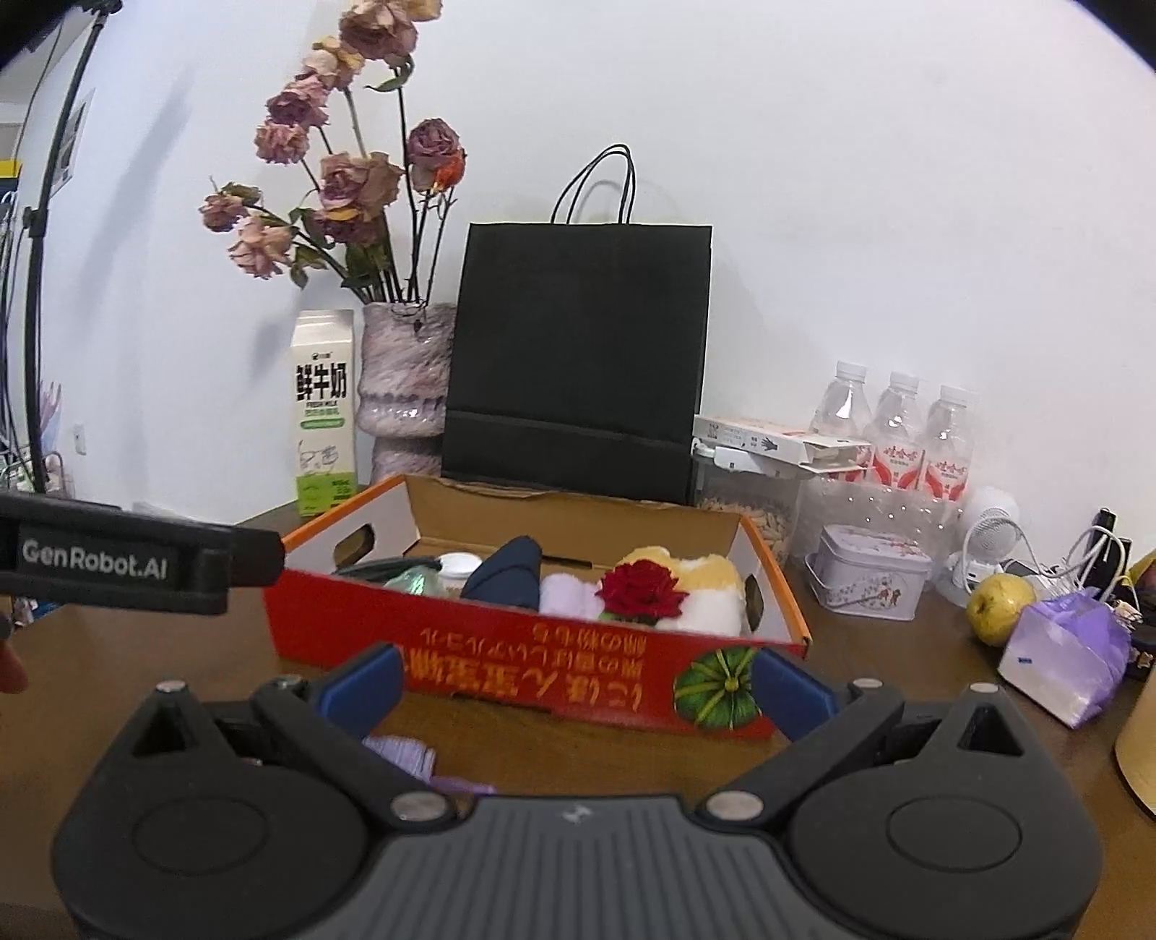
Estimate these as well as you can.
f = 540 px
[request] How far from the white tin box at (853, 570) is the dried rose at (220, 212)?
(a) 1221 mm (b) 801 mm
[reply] b
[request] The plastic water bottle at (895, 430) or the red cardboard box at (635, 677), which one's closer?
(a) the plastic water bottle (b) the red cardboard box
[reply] b
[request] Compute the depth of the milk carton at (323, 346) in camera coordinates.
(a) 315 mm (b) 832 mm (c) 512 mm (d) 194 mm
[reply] c
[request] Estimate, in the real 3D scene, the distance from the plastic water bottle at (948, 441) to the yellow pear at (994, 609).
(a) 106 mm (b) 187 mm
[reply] b
